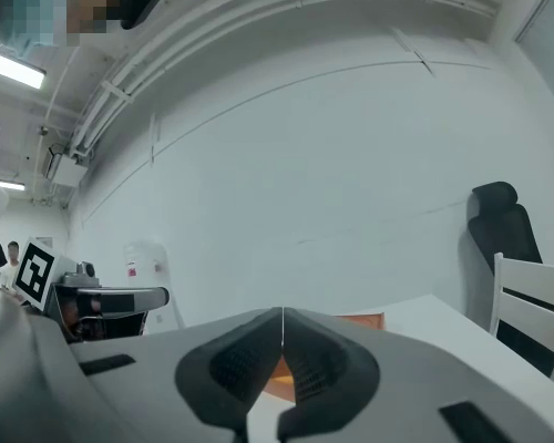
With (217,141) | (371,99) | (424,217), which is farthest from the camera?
(217,141)

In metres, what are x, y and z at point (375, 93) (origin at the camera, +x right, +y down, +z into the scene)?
(0.599, -0.806, 0.793)

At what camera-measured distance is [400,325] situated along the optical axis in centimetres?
37.5

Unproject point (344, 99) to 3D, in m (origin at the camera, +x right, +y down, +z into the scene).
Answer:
(0.405, -0.764, 0.855)

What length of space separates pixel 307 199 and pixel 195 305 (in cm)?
105.7

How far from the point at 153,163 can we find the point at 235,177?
3.178 feet

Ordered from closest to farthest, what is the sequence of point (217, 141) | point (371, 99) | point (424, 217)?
point (424, 217), point (371, 99), point (217, 141)

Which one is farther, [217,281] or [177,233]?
[177,233]

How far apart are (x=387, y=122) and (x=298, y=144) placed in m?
0.54

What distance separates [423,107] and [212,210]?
1.51 metres

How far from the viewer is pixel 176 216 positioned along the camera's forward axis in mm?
1172

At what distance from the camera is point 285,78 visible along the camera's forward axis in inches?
38.81

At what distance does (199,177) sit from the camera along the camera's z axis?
1.12 m

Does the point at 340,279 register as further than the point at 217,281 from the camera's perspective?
No

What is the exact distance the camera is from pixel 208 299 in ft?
3.42

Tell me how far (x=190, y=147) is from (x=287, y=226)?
3.267ft

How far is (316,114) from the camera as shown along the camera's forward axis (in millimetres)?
901

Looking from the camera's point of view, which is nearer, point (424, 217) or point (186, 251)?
point (424, 217)

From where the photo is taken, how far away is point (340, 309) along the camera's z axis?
789 mm

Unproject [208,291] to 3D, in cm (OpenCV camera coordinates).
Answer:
(-46.2, 47.1, 104.4)

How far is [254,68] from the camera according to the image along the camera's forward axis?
108.4 centimetres

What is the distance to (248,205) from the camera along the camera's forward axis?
0.99m

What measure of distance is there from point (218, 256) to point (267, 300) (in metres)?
0.41
